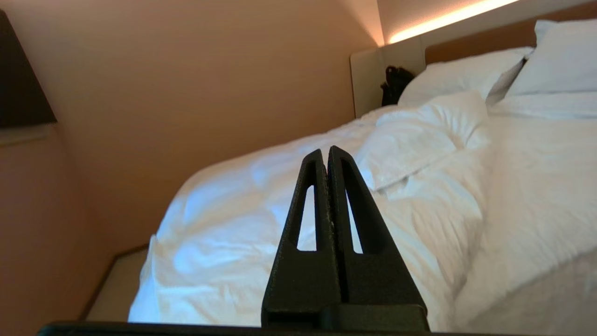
Depth-wise, pixel column 92, row 235 exceeds pixel column 463, row 182 by 4.7ft.
Pixel column 113, row 117 has a depth from the camera of 7.3ft.
In the comparison between the duvet near column 224, row 224 and pixel column 134, row 239, the closer to the camera is the duvet near column 224, row 224.
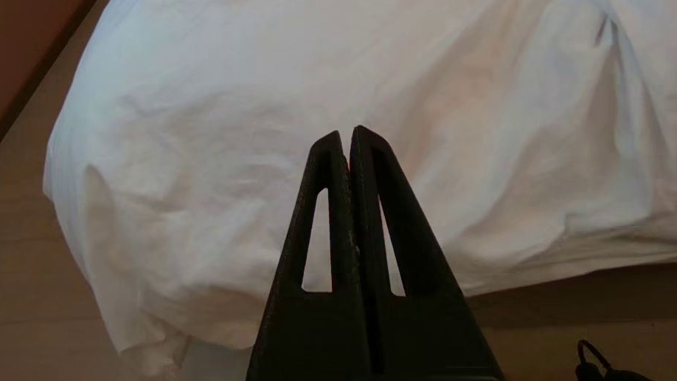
Depth-wise, pixel column 37, row 197 exceeds pixel column 172, row 361 by 2.0ft.
Pixel column 321, row 18 has a depth from the camera of 1.3ft.
In the comparison between pixel column 63, row 32 and pixel column 543, row 216, the closer to the camera is pixel column 543, row 216.
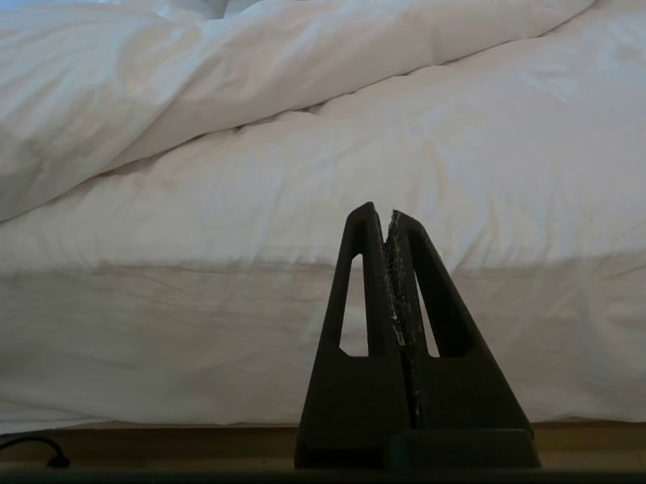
Depth-wise, pixel column 111, row 417 exceeds pixel column 545, row 335 by 0.4ft.
Pixel column 367, row 132 has a depth from the camera of 1.4ft.
In the comparison between pixel column 147, row 254 and pixel column 244, row 129, the closer to the camera is pixel column 147, row 254.
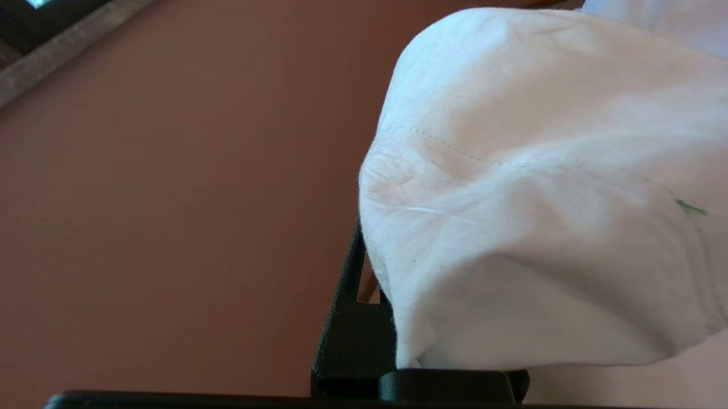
Pixel column 701, row 26 has a depth from the camera of 1.5ft.
